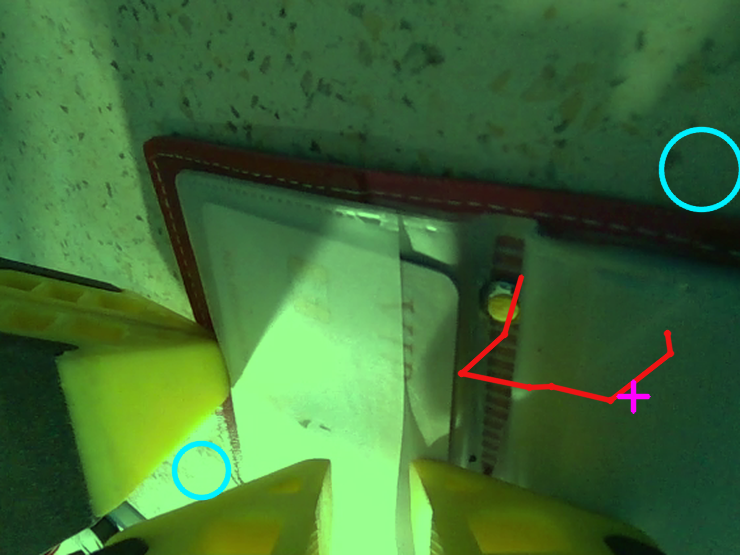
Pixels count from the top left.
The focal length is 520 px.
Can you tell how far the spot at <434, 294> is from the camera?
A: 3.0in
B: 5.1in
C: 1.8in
A

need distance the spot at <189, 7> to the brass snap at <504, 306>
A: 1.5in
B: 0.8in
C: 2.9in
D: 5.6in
C

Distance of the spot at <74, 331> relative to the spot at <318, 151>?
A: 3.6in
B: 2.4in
B

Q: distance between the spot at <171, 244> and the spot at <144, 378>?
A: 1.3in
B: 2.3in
A

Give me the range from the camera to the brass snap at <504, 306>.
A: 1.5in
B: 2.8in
B

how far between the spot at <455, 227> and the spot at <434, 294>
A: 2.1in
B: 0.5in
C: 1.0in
B

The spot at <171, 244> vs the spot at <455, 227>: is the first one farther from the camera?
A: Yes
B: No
A

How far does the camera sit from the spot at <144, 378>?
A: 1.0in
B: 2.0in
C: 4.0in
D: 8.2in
C

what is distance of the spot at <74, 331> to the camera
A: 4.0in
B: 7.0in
A

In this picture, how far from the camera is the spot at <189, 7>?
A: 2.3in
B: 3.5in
B

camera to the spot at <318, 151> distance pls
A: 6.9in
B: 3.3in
B

